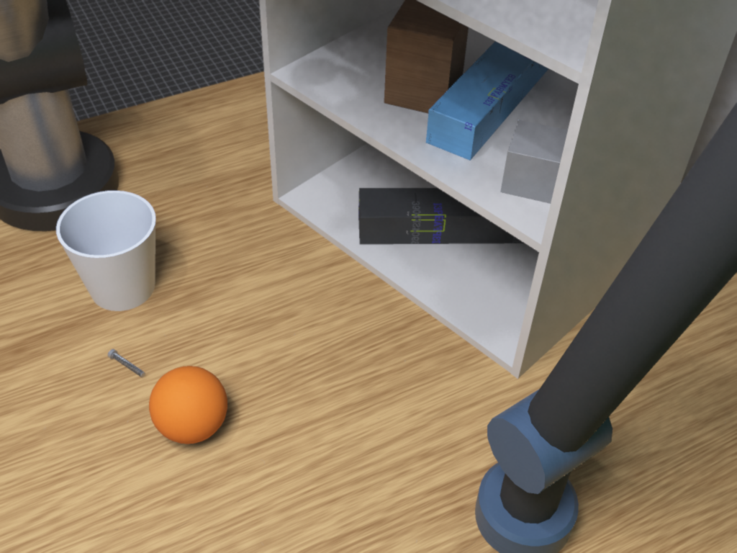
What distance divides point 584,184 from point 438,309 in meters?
0.241

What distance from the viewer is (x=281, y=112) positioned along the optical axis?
920 millimetres

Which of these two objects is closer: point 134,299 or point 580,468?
point 580,468

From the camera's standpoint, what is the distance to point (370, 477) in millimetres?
770

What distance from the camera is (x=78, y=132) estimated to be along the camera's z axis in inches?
37.62

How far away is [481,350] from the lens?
0.865m

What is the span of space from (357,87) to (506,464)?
0.397 metres

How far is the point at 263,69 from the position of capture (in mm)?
2671

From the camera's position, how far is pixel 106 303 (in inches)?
34.64

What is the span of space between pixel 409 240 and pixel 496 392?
19.9cm

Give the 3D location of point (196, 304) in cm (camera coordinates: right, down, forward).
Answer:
(-17.3, 2.8, 89.8)

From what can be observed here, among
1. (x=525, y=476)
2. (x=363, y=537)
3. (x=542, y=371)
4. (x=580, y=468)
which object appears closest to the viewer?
(x=525, y=476)

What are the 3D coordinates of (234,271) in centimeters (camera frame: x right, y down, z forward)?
(-13.9, -0.6, 93.1)

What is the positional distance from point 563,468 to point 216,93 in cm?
71.1

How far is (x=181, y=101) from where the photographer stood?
3.698 feet

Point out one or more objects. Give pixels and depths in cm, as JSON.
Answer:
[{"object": "bolt", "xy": [125, 362], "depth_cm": 83.8}]

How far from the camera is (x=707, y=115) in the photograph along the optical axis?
953 millimetres

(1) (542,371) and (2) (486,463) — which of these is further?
(1) (542,371)
